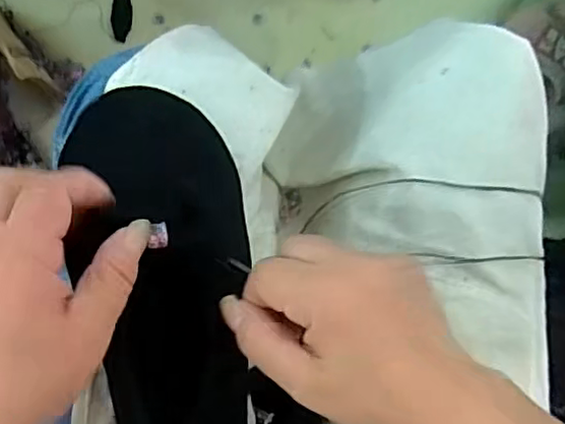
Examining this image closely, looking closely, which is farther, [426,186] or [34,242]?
[426,186]

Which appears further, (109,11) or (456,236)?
(109,11)

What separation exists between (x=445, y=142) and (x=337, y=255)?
0.138 meters

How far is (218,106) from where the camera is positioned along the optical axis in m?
0.374

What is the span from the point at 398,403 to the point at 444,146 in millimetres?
180

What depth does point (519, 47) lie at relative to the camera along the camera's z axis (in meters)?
0.427

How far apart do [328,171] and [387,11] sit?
0.473 meters

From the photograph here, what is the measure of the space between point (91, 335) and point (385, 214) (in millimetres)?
215

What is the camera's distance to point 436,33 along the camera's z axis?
437 mm

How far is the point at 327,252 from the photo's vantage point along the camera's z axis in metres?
0.315

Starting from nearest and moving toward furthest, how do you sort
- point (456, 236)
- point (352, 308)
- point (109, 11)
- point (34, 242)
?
point (34, 242) → point (352, 308) → point (456, 236) → point (109, 11)

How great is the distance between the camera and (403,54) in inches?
17.41

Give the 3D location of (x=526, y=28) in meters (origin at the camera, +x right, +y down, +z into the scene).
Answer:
(0.276, -0.208, 0.855)

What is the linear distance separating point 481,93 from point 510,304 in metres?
0.129

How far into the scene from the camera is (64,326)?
25.9cm

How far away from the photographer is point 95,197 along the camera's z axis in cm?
29.1

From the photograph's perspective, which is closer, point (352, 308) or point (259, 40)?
point (352, 308)

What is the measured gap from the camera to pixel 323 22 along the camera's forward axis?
847 mm

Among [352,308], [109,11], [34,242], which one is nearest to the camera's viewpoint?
[34,242]

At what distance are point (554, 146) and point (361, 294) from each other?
700mm

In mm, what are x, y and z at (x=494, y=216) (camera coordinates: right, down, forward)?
(121, 6, 412)

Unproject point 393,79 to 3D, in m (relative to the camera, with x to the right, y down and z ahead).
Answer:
(0.066, -0.080, 0.439)

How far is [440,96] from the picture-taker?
0.423 meters
